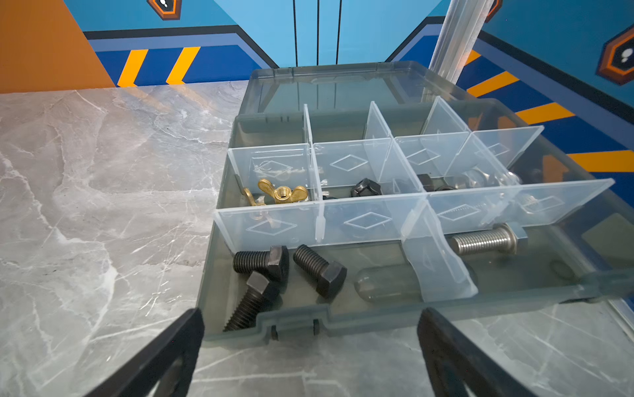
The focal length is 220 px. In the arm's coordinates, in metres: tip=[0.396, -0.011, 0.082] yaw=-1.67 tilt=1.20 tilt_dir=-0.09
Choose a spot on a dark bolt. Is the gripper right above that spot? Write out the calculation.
Dark bolt: at (329, 273)
Where the gripper would land: (308, 351)
Gap right in the picture ≈ 0.014 m
Gap up in the picture ≈ 0.039 m
Picture right, in the arm's axes = (cos(yaw), sin(yaw)) = (cos(-1.67), sin(-1.67)) = (-0.099, -0.995)
Picture up, in the arm's axes = (-sin(yaw), cos(yaw)) = (0.995, -0.099)
Move = gap right × picture right + gap up × picture up = 0.014 × (-0.099, -0.995) + 0.039 × (0.995, -0.099) = (0.037, -0.018) m
Target = tip + move = (0.396, -0.011) + (0.037, -0.018) = (0.433, -0.029) m
Distance to move = √(0.037² + (-0.018)²) = 0.041 m
Lined up (within 0.02 m)? 0.041 ≥ 0.02, so no
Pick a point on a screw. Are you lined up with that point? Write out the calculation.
Screw: at (269, 262)
Where the gripper would land: (308, 351)
Gap right in the picture ≈ -0.028 m
Gap up in the picture ≈ 0.045 m
Picture right, in the arm's axes = (cos(yaw), sin(yaw)) = (cos(-1.67), sin(-1.67)) = (-0.099, -0.995)
Picture up, in the arm's axes = (-sin(yaw), cos(yaw)) = (0.995, -0.099)
Move = gap right × picture right + gap up × picture up = -0.028 × (-0.099, -0.995) + 0.045 × (0.995, -0.099) = (0.048, 0.023) m
Target = tip + move = (0.396, -0.011) + (0.048, 0.023) = (0.444, 0.012) m
Distance to move = √(0.048² + 0.023²) = 0.053 m
Lined up (within 0.02 m)? 0.053 ≥ 0.02, so no
